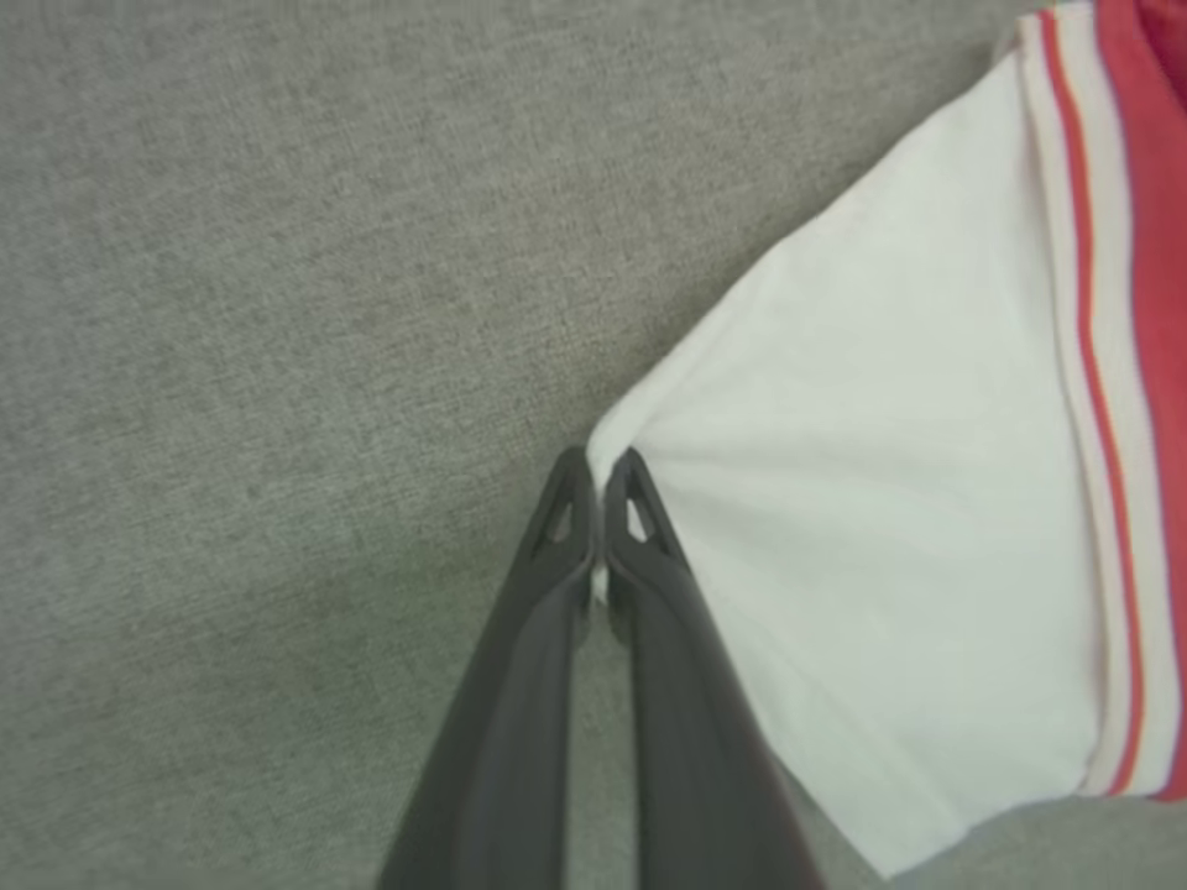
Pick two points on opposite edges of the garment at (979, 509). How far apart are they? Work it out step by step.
Actual span ≈ 15.6 cm
Opposite edges: (979, 83), (979, 821)
Span in the image = 821 − 83 = 738 px
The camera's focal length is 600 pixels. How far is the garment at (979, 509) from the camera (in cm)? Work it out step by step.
Distance from the camera = focal length × actual span / span in the image = 600 × 15.6 / 738 = 12.7 cm
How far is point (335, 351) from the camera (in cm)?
11.2
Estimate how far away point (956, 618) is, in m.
0.124
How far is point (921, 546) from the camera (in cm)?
12.2
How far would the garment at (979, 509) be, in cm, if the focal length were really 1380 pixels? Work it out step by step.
Distance from the camera = focal length × actual span / span in the image = 1380 × 15.6 / 738 = 29.2 cm
